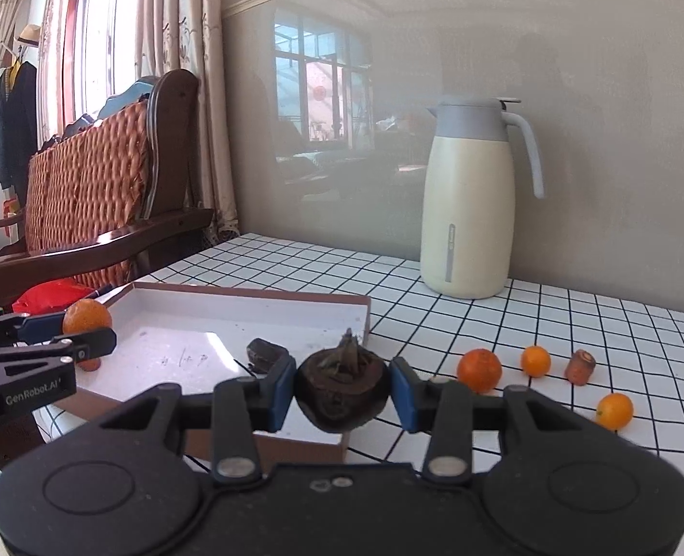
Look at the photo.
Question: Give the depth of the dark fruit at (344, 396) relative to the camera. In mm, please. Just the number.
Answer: 121

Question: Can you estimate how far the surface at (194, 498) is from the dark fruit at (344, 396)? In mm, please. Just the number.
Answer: 80

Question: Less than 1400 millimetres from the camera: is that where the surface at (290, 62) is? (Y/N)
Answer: Y

